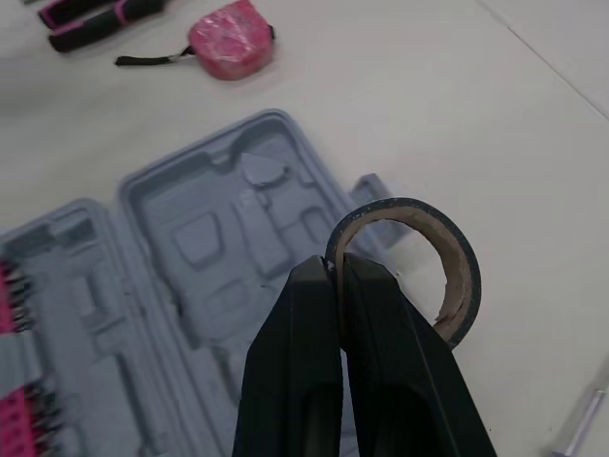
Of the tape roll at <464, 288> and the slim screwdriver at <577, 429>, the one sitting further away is the slim screwdriver.
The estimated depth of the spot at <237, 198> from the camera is 23.9cm.
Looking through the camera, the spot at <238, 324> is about 20.8cm away.
